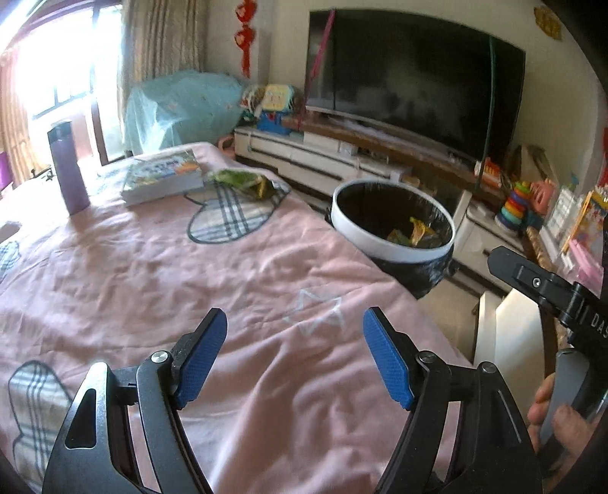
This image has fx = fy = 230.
The surface at x=309, y=81 is more remote from the camera than the surface at x=364, y=308 by 870 mm.
The distance from the camera to the surface at x=307, y=133 is 1228 mm.
distance from the surface at x=387, y=298 to the surface at x=196, y=103 is roughly 1779 mm
The surface at x=314, y=132 sits 1161 mm from the camera.
Along the camera's viewing axis, the surface at x=196, y=103 is 1359 mm out.
The estimated depth of the surface at x=294, y=69 from the camera is 1341 mm.
From the look of it, the surface at x=387, y=298 is 223 mm from the camera.
A straight line from the surface at x=309, y=81 to the surface at x=314, y=132 would be 328 mm long.
